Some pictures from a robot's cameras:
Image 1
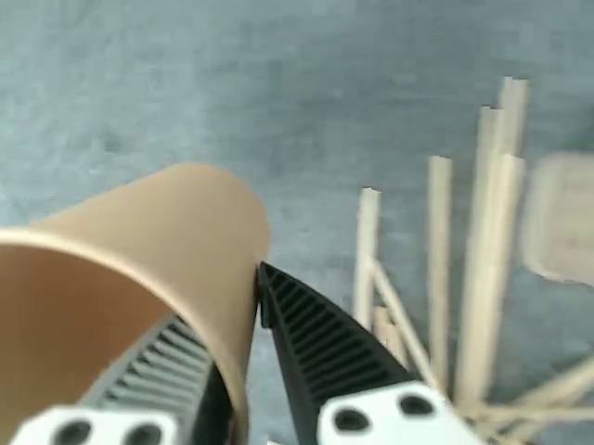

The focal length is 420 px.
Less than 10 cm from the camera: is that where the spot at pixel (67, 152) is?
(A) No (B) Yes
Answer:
A
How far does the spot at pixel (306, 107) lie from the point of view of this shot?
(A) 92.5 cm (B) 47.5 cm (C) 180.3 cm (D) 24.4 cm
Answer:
D
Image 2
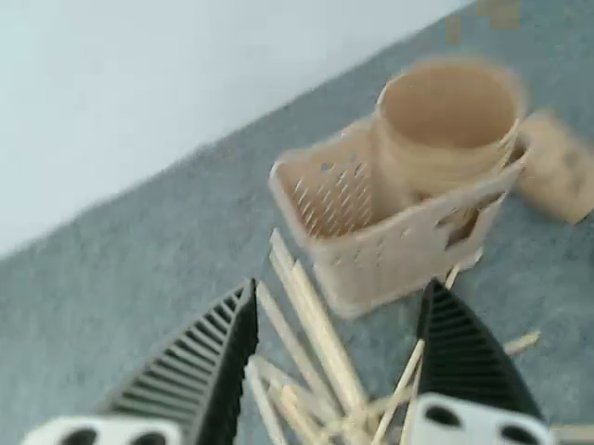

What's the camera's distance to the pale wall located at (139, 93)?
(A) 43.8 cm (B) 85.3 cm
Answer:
A
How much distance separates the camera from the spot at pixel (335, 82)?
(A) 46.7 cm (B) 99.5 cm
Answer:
A
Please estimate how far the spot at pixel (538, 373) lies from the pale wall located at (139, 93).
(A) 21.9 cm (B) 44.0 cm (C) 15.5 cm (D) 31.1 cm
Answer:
B
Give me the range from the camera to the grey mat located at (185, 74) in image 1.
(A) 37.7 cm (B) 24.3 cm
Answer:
B
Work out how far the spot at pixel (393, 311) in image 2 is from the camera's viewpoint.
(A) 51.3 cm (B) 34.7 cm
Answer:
B
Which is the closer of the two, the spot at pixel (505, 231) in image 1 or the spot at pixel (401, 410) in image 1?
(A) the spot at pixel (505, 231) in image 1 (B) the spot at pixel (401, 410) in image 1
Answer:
B
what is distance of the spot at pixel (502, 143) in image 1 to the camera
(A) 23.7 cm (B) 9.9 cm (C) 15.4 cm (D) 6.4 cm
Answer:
A
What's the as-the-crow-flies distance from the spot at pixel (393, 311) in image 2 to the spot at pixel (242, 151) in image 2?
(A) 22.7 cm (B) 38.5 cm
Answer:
A
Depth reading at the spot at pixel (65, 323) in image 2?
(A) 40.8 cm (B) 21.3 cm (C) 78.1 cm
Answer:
A
